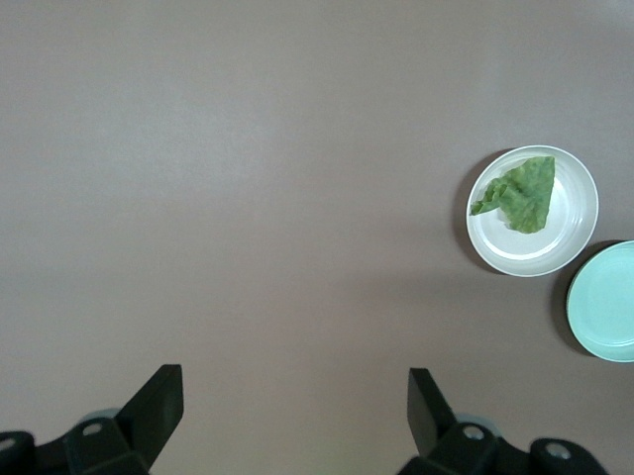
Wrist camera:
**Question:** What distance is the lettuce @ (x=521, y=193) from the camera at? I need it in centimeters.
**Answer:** 57.0 cm from the camera.

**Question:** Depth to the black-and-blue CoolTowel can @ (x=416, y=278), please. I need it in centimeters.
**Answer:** This photo doesn't show any black-and-blue CoolTowel can.

